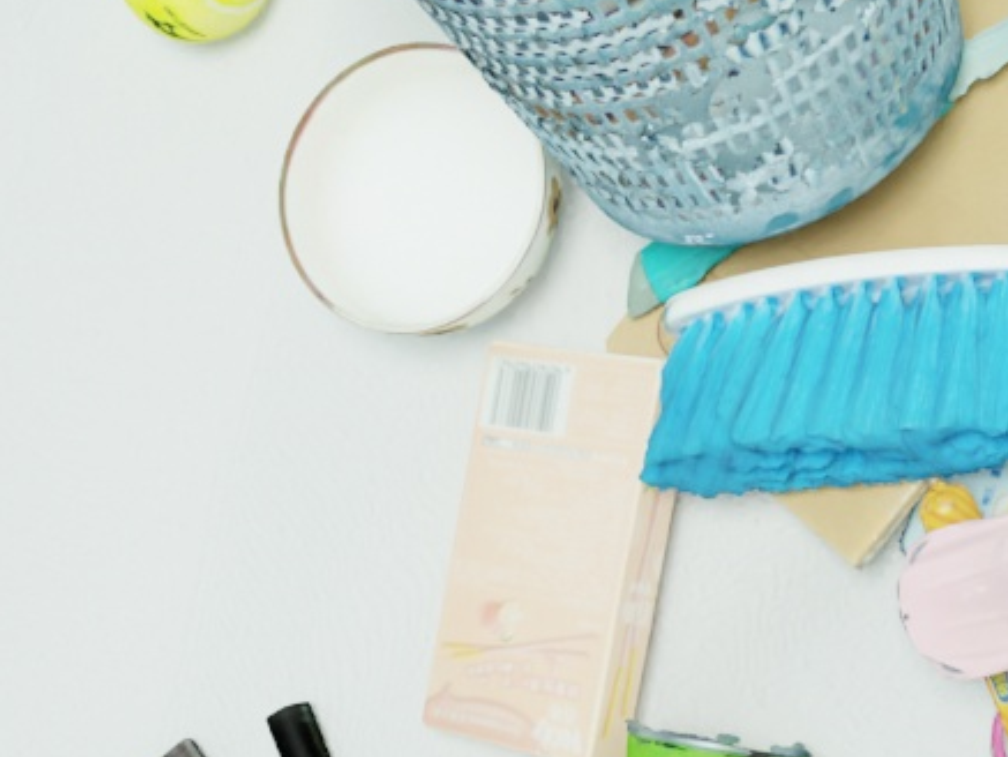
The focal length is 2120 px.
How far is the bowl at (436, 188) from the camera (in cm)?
83.8
